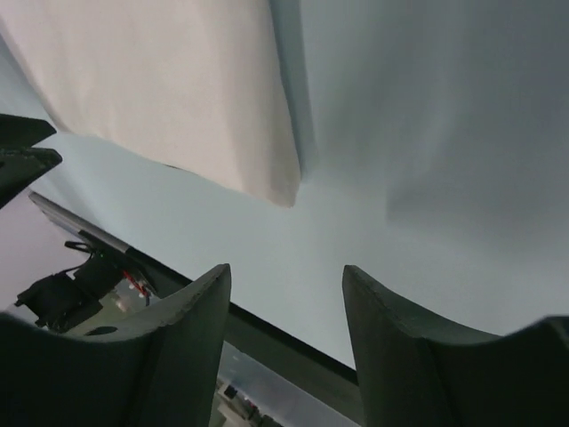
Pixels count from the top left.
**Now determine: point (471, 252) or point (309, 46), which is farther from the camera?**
It would be point (471, 252).

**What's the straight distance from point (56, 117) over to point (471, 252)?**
Estimated: 354 millimetres.

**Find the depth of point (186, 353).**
It's roughly 84 millimetres from the lens.

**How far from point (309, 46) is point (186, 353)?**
About 123 millimetres, straight-line.

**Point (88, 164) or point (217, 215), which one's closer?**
It looks like point (217, 215) is nearer.

